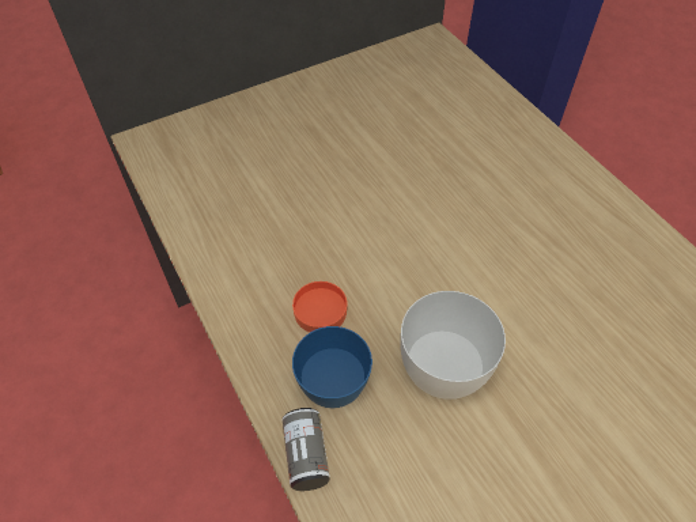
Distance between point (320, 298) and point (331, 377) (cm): 17.6 centimetres
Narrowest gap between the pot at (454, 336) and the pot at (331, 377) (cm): 5.3 centimetres
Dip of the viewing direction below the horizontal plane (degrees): 54°
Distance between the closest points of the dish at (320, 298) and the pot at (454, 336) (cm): 12.8 centimetres
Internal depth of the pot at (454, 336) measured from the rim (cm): 11.2 centimetres
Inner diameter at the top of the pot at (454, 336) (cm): 17.8 centimetres
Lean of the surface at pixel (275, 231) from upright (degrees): 90°
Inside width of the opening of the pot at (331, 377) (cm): 13.8 centimetres
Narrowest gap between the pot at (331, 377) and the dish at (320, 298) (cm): 2.8 centimetres
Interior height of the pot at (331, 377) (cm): 6.2 centimetres
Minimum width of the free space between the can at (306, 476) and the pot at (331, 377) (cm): 1.7 centimetres
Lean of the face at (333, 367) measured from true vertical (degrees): 90°
